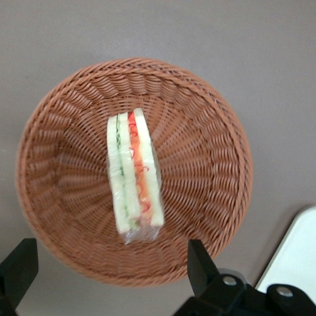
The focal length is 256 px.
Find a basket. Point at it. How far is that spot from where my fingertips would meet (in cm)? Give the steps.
Where the fingertips would meet: at (114, 243), depth ≈ 16.3 cm
Basket: at (62, 165), depth ≈ 36.0 cm
Ahead = object depth - fingertip depth = 36.0 - 16.3 = 19.7 cm
Right of the fingertips ≈ -8.7 cm
Down from the fingertips ≈ -4.8 cm
Straight-line distance = √(ahead² + right² + down²) = √(19.7² + (-8.7)² + (-4.8)²) = 22.1 cm
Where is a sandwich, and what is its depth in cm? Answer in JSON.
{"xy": [133, 174], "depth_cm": 26.9}
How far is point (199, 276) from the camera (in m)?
0.119
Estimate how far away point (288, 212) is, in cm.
37.5
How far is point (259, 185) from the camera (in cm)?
36.9
